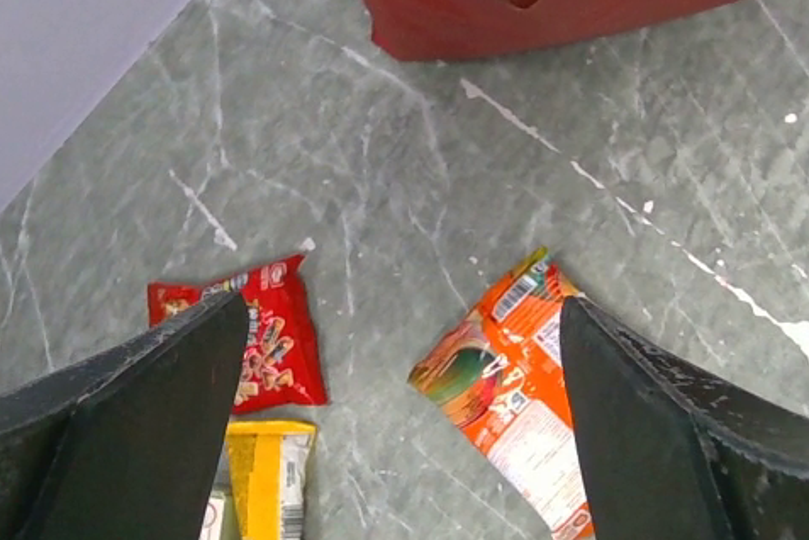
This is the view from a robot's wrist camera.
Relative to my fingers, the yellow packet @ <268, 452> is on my left.
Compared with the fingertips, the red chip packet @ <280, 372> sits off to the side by 11.0 cm to the left.
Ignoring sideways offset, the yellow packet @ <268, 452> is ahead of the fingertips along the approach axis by 10.0 cm.
